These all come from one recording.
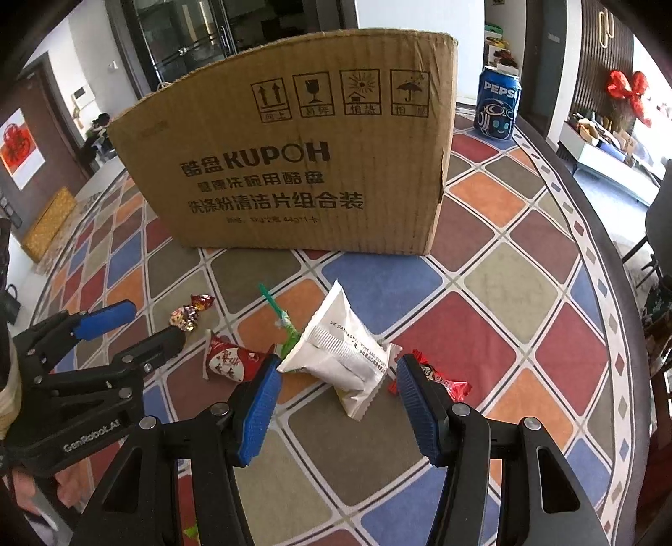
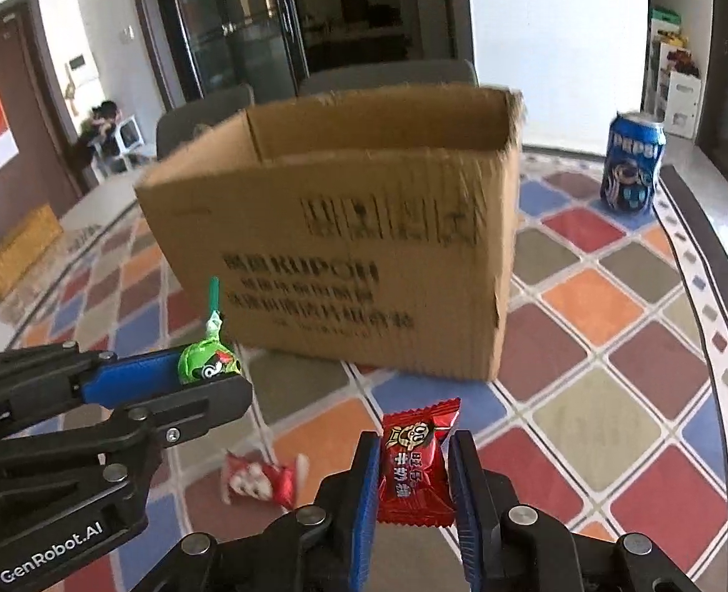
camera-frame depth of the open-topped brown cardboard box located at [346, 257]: 7.6 inches.
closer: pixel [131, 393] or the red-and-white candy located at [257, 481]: Pixel [131, 393].
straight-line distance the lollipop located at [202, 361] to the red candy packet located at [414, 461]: 3.3 inches.
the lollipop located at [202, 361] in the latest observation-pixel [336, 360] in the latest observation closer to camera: The lollipop located at [202, 361] in the latest observation.
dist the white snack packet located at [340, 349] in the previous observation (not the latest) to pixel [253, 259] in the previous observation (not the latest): 5.0 inches.
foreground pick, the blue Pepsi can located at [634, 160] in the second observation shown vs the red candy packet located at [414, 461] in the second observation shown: The red candy packet.
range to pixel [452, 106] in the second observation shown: 9.8 inches.
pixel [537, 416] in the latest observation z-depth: 8.2 inches.
